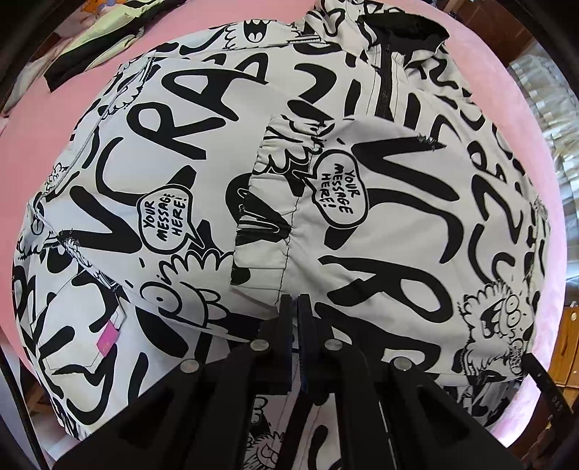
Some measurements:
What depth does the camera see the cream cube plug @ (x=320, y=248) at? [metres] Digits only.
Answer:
Not in the image
Please tell me the depth of the point at (x=115, y=187) as seen from the camera. [metres] Digits only.
Answer:
0.132
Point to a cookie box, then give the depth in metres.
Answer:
No cookie box in this image
How far is the elastic cuff @ (x=275, y=203) from me, looking through this camera? [metres] Digits only.
Answer:
0.126
What depth would a depth sensor at the camera report for the point at (x=192, y=178)? [metres] Digits only.
Answer:
0.139
